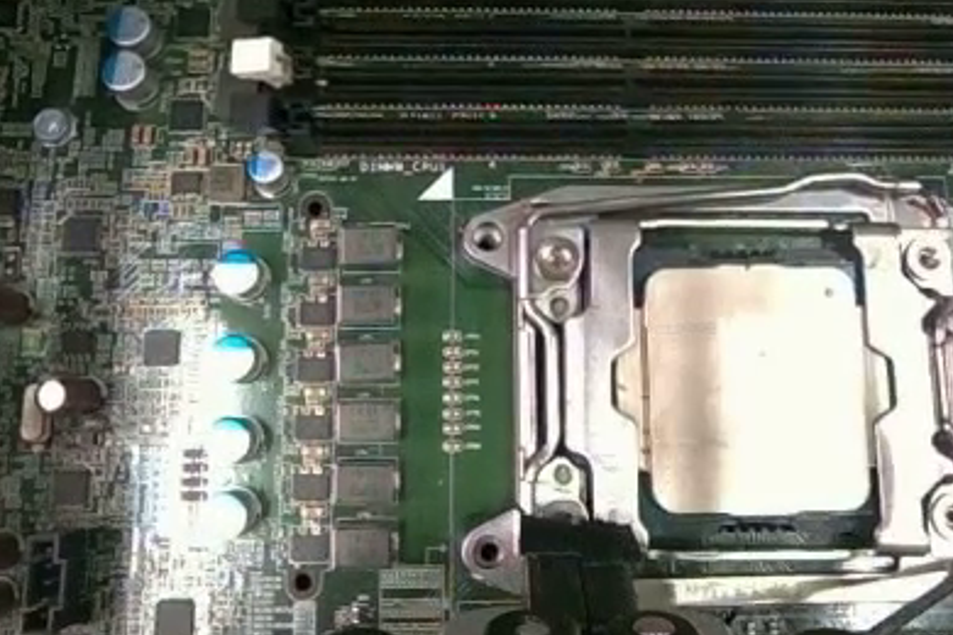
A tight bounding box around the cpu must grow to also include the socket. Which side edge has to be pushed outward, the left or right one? left
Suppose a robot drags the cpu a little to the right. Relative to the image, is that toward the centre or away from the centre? away from the centre
